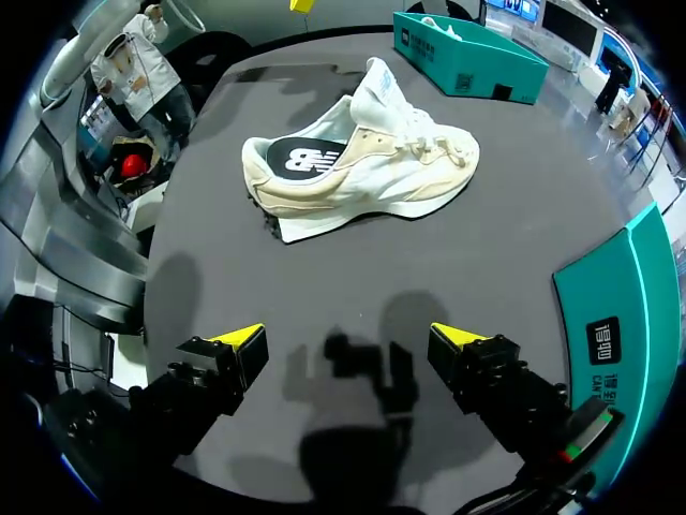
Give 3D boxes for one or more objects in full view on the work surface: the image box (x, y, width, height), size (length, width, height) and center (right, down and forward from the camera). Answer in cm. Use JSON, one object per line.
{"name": "white sneaker", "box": [242, 58, 237, 184], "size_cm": [25.6, 9.6, 15.4], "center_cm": [3.5, -10.8, 20.9]}

